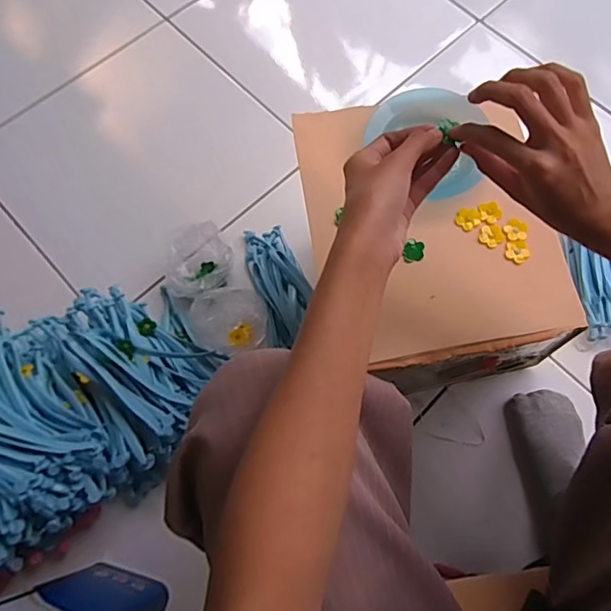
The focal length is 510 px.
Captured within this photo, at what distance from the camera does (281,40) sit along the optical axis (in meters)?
0.900

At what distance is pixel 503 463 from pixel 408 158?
0.460m

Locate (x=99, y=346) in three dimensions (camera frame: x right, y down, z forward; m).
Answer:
(-0.222, 0.041, 0.660)

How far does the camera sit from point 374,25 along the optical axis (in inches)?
35.03

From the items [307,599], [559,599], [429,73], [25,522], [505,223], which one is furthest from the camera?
[429,73]

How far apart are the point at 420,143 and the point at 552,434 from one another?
0.439 metres

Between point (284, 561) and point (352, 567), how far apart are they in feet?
0.310

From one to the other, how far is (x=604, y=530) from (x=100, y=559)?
572mm

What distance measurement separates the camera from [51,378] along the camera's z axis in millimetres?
681

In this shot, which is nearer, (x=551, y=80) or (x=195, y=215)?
(x=551, y=80)

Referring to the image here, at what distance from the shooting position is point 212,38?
2.933 ft

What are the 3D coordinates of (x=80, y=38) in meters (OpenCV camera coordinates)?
(-0.364, -0.458, 0.927)

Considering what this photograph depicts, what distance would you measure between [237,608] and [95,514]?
49.7 centimetres

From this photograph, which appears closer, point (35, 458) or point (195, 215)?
point (35, 458)

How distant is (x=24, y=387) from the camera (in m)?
0.663

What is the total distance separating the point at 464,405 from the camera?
659 mm

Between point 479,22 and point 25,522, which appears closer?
point 25,522

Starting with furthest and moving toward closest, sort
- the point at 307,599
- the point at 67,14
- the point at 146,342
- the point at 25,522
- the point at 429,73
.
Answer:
the point at 67,14 > the point at 429,73 > the point at 146,342 > the point at 25,522 > the point at 307,599

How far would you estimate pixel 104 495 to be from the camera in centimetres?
65.1

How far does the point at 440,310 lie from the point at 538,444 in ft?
0.872

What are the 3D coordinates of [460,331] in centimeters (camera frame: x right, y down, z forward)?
(14.5, 2.3, 45.3)

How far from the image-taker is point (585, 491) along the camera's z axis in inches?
14.70

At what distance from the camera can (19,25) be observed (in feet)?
3.125
